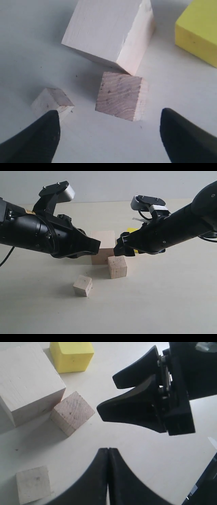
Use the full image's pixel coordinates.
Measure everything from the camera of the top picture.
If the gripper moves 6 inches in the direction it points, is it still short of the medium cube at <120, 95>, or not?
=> No.
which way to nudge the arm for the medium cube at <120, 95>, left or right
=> Right.
